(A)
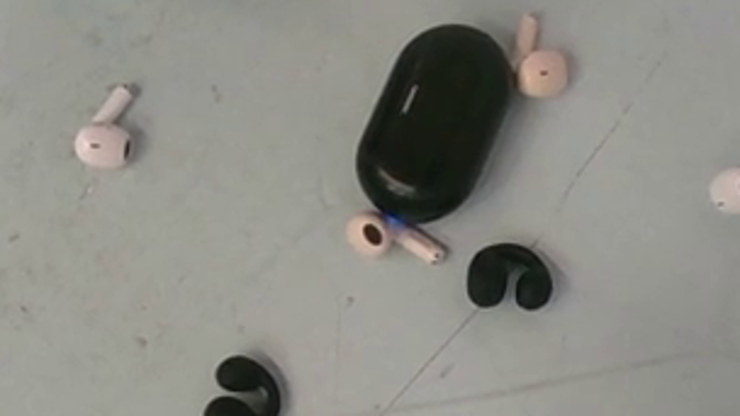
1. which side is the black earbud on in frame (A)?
left
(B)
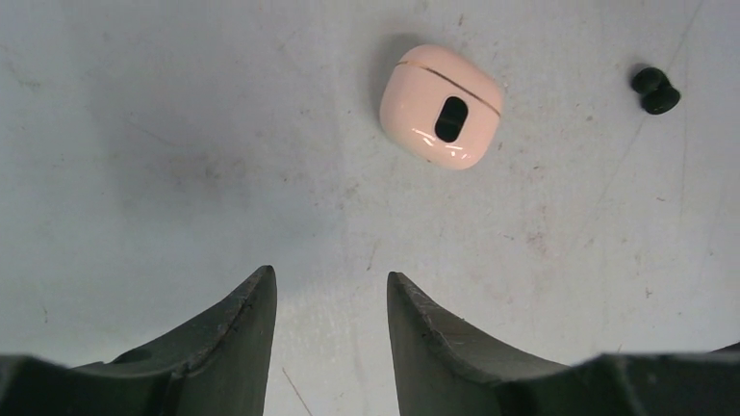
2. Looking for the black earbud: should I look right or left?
right
